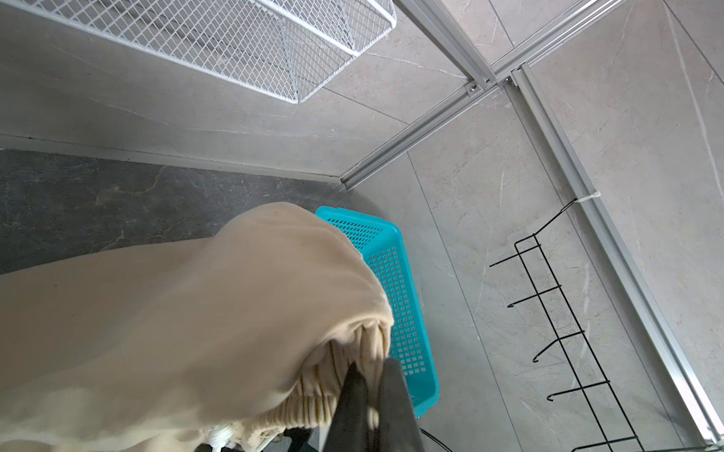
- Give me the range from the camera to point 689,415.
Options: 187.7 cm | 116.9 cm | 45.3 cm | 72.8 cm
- 45.3 cm
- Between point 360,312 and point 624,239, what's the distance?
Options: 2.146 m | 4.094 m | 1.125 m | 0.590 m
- 0.590 m
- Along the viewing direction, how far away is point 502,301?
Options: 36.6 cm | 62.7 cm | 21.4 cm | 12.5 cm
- 62.7 cm
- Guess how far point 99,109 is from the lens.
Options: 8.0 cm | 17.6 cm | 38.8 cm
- 38.8 cm
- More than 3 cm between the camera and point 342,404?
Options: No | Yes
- Yes
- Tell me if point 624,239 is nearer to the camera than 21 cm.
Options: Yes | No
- No
